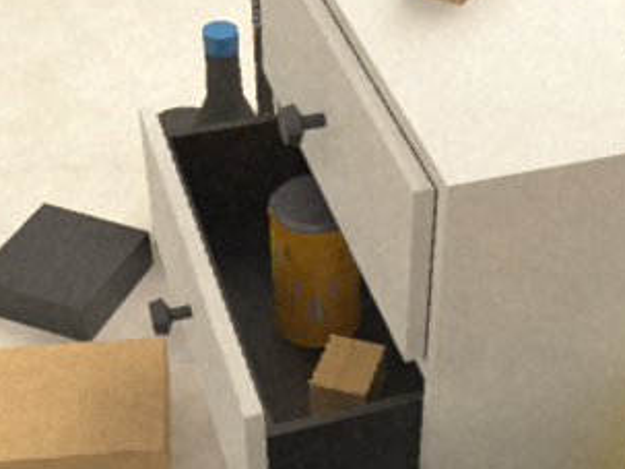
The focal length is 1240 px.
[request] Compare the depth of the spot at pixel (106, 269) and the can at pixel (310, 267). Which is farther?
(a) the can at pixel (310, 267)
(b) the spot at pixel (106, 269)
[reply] (b)
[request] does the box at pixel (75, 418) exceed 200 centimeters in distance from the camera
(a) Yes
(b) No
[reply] (b)
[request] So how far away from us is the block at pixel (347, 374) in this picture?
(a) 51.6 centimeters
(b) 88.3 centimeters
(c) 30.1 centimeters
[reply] (b)
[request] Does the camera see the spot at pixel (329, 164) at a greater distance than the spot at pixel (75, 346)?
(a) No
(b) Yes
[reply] (a)
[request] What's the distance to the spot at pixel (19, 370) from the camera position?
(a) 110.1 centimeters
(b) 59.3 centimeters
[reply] (a)
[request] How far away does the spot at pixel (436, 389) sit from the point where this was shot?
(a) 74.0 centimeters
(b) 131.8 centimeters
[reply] (a)
